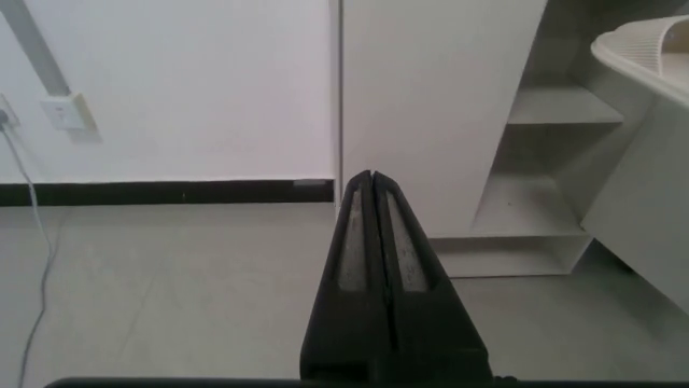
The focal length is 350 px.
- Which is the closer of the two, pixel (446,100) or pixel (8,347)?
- Pixel (446,100).
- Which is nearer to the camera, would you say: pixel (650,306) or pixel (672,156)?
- Pixel (672,156).
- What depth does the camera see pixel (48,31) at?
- Approx. 0.596 meters.
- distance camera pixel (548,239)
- Approx. 0.724 meters.
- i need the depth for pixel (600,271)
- Approx. 0.713 meters.
